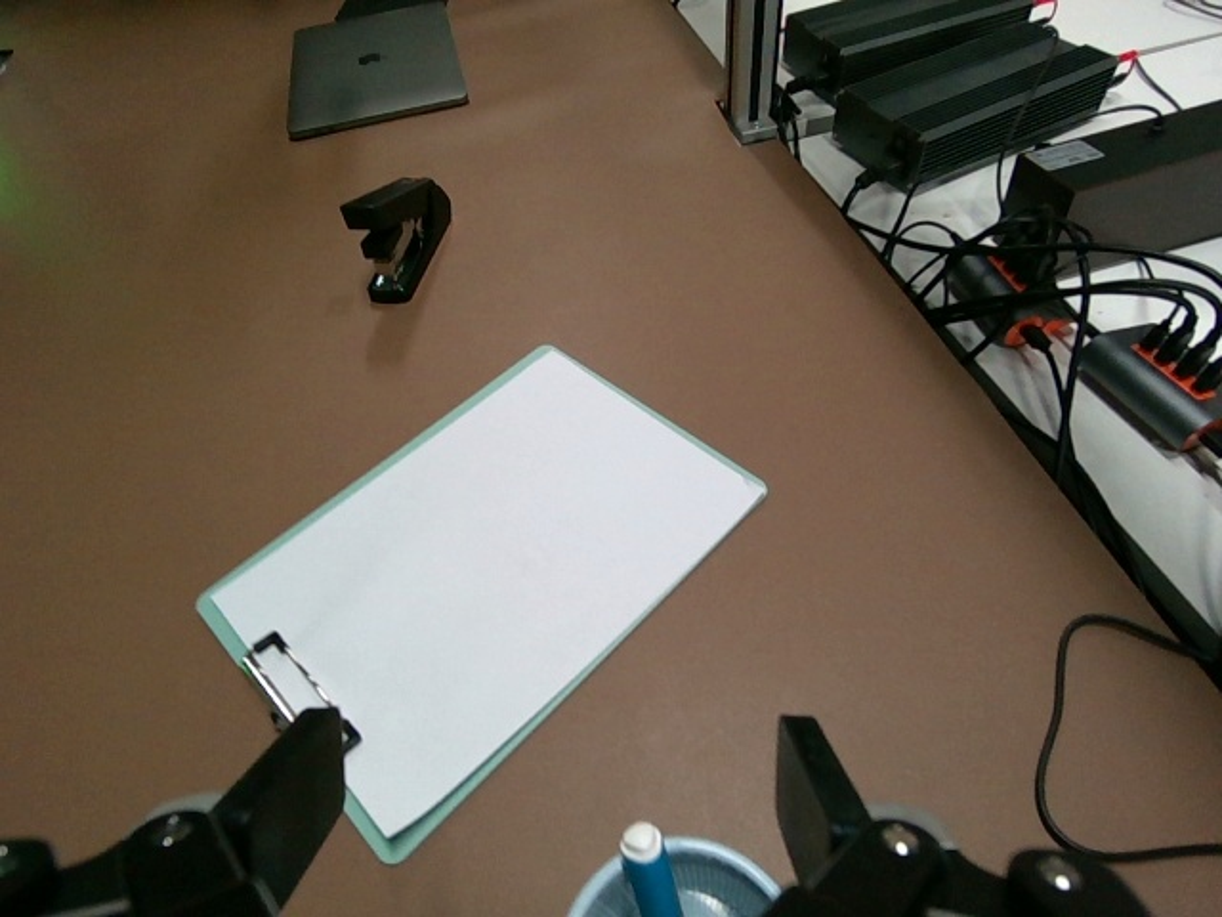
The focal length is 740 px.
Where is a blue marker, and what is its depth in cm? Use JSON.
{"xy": [642, 851], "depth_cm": 25.4}
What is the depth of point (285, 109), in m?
0.90
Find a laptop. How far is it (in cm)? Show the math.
Location: (375, 67)
Edges: (291, 85), (455, 49)
Size in the image = √((455 − 291)² + (85 − 49)²) = 168 px
Actual size ≈ 20.9 cm
Depth = focal length × actual size / size in the image = 740 × 20.9 / 168 = 92.1 cm
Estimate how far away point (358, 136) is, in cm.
83.7
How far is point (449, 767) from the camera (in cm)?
38.7
